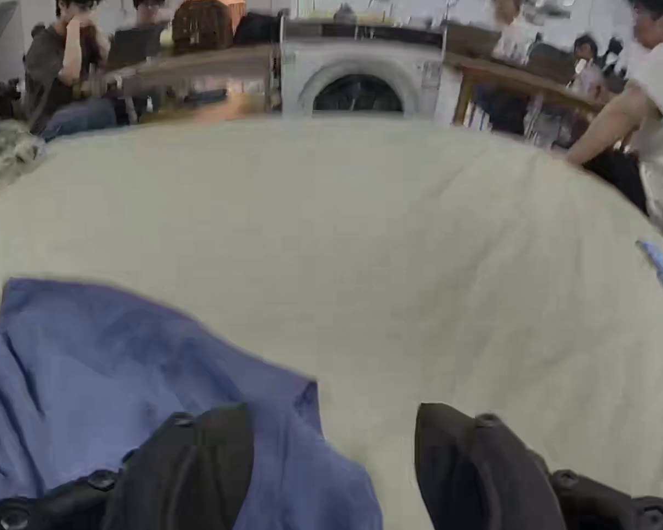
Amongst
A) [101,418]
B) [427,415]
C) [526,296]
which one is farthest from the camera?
[526,296]

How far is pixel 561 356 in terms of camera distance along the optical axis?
0.692 feet

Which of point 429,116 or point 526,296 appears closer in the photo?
point 526,296

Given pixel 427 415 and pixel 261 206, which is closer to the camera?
pixel 427 415

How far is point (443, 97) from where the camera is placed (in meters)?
1.030

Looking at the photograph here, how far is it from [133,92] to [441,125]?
146.7 cm

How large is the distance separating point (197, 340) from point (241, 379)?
51 millimetres

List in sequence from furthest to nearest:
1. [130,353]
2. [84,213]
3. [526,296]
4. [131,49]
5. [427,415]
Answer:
[131,49] > [84,213] > [526,296] > [130,353] > [427,415]

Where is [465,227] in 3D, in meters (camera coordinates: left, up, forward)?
(-0.158, 0.045, 0.343)

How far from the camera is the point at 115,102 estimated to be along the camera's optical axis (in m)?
1.211

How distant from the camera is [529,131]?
1662 millimetres

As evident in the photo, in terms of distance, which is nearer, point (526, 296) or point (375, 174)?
point (526, 296)

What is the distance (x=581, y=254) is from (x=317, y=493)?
400mm

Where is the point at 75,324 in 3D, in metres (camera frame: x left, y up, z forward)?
(0.229, -0.052, 0.213)

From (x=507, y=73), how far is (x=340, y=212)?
1.021 meters

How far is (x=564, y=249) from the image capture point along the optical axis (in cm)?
32.1

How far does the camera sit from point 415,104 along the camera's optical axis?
1.044 metres

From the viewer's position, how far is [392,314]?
246 mm

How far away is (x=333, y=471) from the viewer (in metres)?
0.145

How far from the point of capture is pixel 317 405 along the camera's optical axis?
186 mm

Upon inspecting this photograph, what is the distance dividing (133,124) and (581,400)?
1.912 m

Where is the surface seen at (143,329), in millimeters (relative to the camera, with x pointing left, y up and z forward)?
(149, -51, 215)

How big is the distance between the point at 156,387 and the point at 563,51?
1892mm
